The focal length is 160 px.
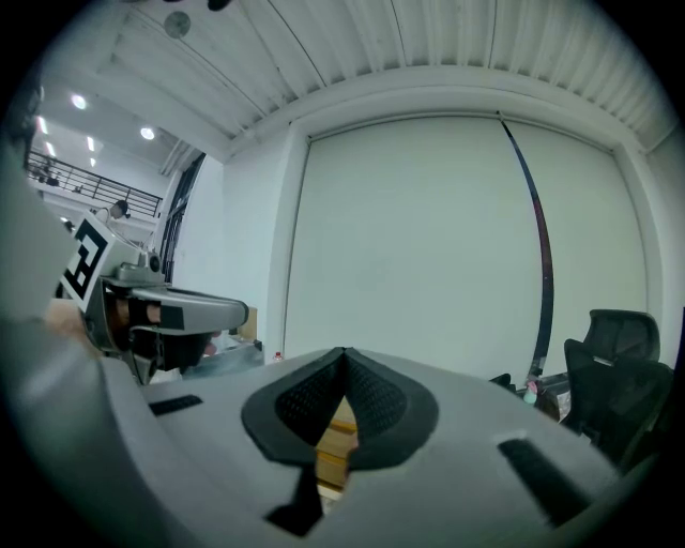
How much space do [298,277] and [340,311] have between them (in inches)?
15.95

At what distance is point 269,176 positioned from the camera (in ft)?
4.009

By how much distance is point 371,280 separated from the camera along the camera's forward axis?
968 mm

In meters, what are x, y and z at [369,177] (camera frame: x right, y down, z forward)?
(0.183, -0.661, 1.070)

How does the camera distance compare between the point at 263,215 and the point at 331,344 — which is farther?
the point at 263,215

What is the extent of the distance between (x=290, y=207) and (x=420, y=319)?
1.215m

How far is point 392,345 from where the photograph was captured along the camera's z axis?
0.876 m

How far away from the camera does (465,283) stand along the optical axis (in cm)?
78.8

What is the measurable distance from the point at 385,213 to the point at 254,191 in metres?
1.170

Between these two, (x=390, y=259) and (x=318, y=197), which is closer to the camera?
(x=390, y=259)

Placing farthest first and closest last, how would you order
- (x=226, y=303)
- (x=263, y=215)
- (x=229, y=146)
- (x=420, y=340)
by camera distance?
(x=229, y=146)
(x=263, y=215)
(x=420, y=340)
(x=226, y=303)

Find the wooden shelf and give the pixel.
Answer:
(332, 443)

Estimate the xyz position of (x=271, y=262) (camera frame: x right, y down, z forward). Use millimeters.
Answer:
(-498, -34, 1032)

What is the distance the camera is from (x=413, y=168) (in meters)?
0.968

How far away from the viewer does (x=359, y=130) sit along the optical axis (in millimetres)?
1177

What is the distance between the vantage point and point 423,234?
2.954 feet

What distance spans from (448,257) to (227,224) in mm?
1855

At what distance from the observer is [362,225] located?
103.7 cm
